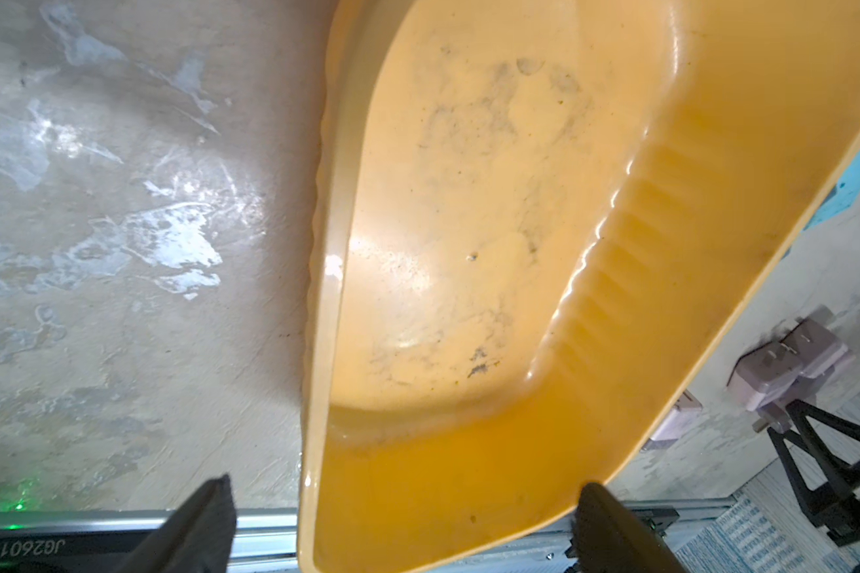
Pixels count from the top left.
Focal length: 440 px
Input: Which way is the yellow tub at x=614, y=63, left or right of the gripper jaws?
Output: right
Input: distance from camera to the yellow tub? (in cm) Number only.
Output: 16.1
